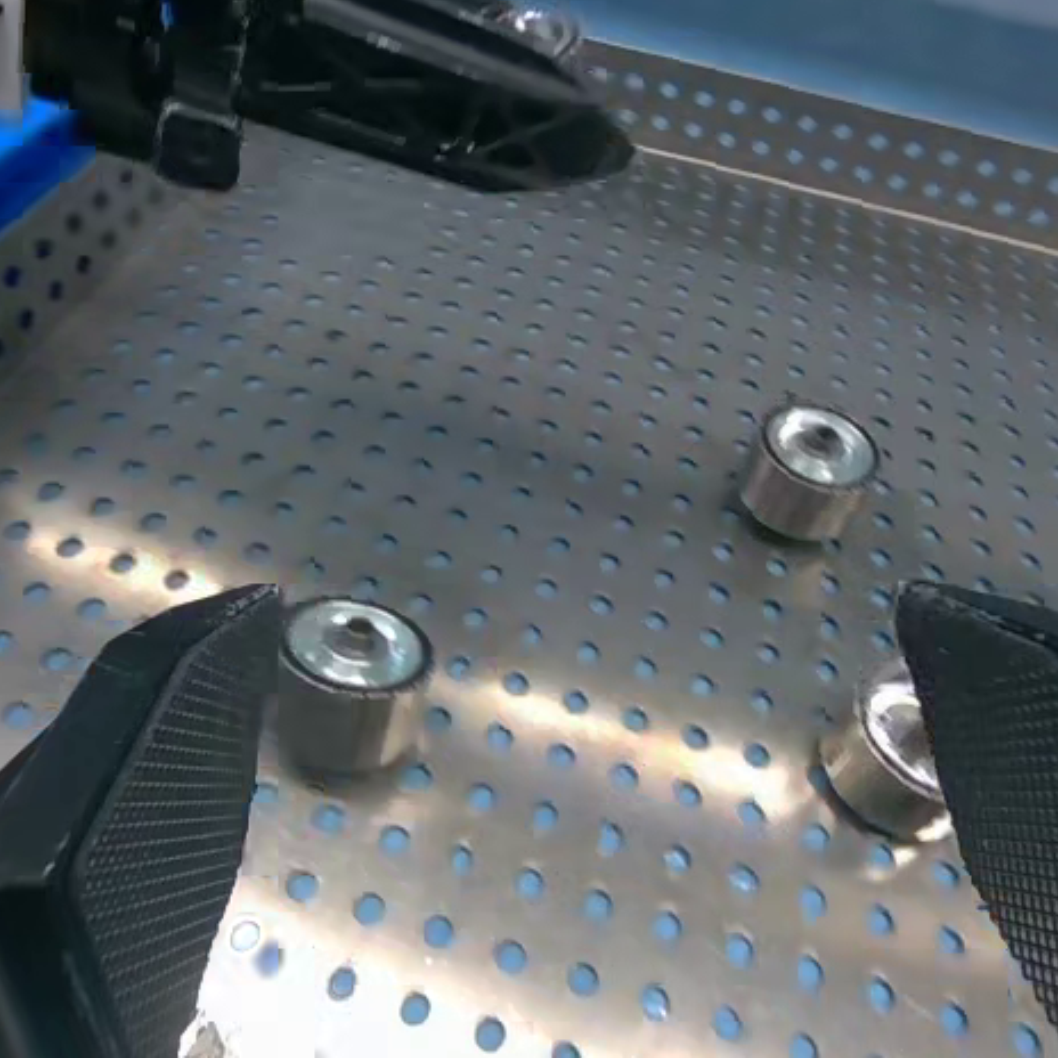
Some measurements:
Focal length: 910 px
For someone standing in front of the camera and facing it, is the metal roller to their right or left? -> left
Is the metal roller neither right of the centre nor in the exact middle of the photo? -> no
